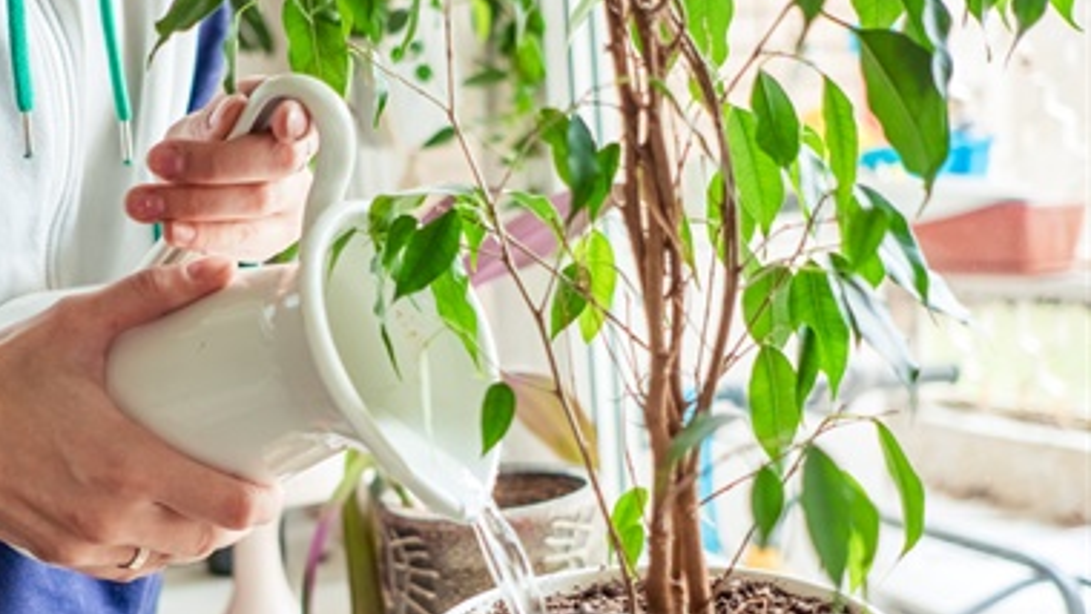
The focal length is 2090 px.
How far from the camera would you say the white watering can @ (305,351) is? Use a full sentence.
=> The depth of the white watering can @ (305,351) is 88.1 centimeters.
